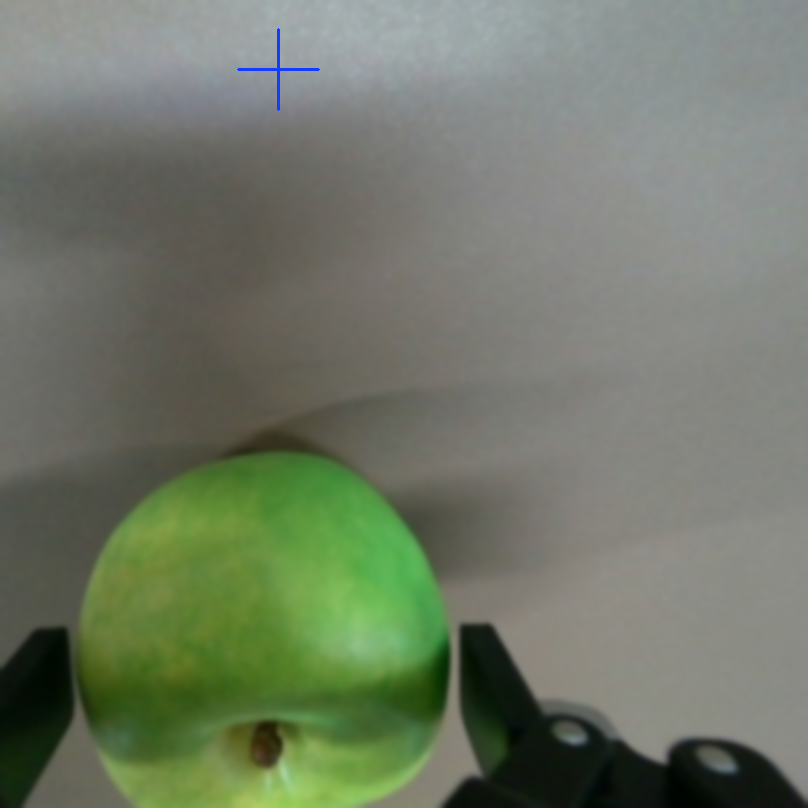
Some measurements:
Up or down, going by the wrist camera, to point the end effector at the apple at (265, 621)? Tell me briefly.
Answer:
Going by the hand-eye camera, the hand must shift toward the apple at (265, 621) up.
